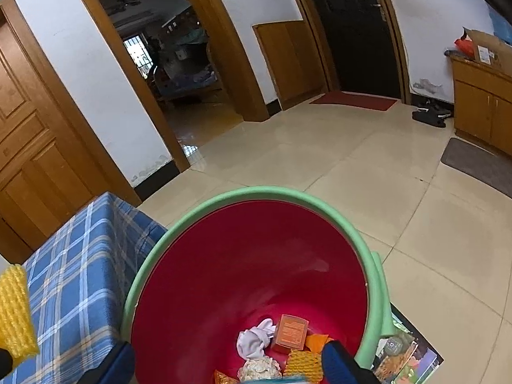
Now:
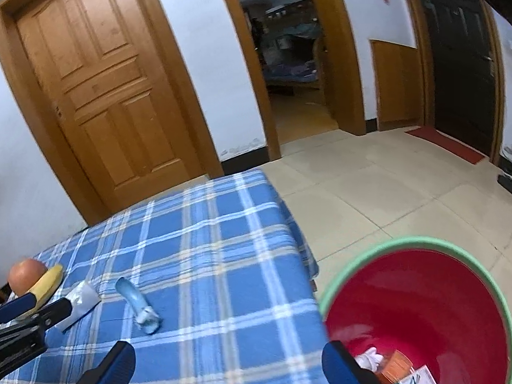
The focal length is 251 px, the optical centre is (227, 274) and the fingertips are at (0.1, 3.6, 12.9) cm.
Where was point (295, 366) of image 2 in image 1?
[85, 344]
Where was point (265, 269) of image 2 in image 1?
[81, 276]
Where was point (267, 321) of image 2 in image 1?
[75, 315]
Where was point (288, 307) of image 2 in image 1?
[87, 300]
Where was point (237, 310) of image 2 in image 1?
[62, 313]
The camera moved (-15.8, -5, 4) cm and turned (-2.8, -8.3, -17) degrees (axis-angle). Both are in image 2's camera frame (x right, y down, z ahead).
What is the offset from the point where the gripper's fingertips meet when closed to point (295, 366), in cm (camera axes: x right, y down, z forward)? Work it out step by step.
Match in image 1: (85, 344)
Lens distortion: too large to triangulate
Estimated depth ≈ 16.9 cm
Right of the camera ≈ 4.9 cm
Down from the camera ≈ 6.6 cm
From the fingertips = (right, down, depth) − fingertips = (4.9, 6.6, 16.9) − (0.1, 3.6, 12.9) = (4.8, 3.0, 4.0) cm
Between the fingers? no
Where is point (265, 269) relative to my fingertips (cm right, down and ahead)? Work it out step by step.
Match in image 1: (81, 276)
Lens distortion: too large to triangulate
Estimated depth ≈ 23.6 cm
Right of the camera = (x − centre x) × depth / focal length = (265 − 227) × 23.6 / 251 = 3.6 cm
Down from the camera = (y − centre y) × depth / focal length = (269 − 274) × 23.6 / 251 = -0.5 cm
From the fingertips = (right, down, depth) − fingertips = (3.6, -0.5, 23.6) − (0.1, 3.6, 12.9) = (3.5, -4.1, 10.7) cm
Between the fingers? no
